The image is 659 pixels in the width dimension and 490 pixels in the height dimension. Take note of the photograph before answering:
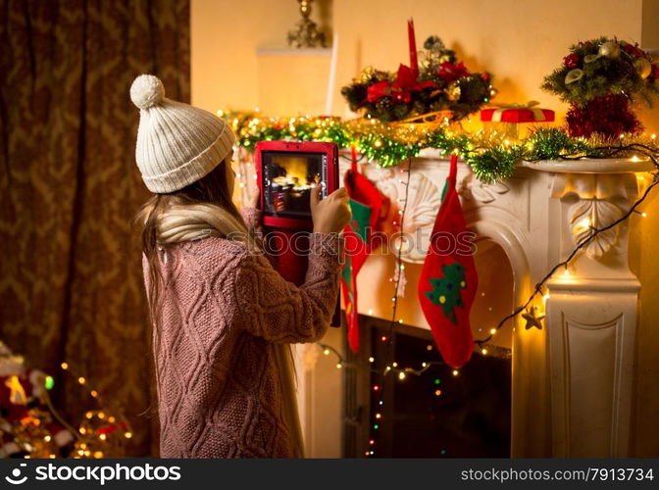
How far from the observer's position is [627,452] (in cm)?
196

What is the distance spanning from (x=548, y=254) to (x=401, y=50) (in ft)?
2.91

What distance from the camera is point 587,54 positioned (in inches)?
73.4

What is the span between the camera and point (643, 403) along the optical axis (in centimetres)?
208

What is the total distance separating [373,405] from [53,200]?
1.43m

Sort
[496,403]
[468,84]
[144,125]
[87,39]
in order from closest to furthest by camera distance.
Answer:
[144,125] < [468,84] < [496,403] < [87,39]

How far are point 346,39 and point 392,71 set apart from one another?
266 mm

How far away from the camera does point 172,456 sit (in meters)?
1.63

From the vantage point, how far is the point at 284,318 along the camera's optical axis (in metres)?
1.54

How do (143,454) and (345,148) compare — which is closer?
(345,148)

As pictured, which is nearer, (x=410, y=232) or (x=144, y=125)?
(x=144, y=125)

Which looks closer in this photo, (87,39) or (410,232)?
(410,232)

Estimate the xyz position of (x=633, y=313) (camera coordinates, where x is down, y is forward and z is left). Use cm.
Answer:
(16, 192, -69)

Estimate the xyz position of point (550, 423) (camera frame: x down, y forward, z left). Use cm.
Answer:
(44, 205, -54)

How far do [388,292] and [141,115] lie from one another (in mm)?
1170

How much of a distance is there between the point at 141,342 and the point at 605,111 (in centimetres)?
209

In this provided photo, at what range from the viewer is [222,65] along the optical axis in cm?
319

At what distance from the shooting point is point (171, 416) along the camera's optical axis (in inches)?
63.4

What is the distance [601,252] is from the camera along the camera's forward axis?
6.27ft

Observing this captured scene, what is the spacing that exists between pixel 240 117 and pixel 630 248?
121cm

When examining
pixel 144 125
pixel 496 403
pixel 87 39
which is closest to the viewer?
pixel 144 125

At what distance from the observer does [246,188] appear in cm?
268

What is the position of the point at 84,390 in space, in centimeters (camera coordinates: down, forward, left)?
(57, 331, 96)
